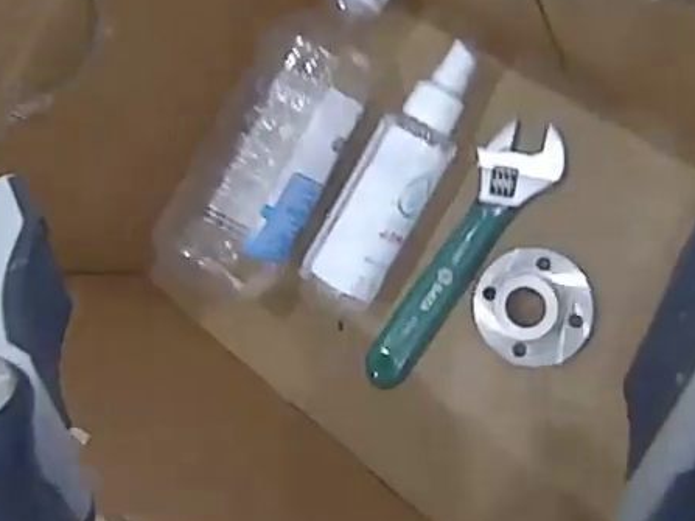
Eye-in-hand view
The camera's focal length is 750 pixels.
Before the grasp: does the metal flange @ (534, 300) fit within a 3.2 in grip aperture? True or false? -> true
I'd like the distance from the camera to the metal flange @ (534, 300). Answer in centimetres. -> I'd estimate 35.2 cm.
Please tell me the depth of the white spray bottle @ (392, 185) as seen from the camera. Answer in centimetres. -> Looks like 35.2 cm.
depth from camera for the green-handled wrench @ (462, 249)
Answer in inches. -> Roughly 14.2 in.
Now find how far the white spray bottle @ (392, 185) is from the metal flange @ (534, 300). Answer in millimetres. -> roughly 86 mm
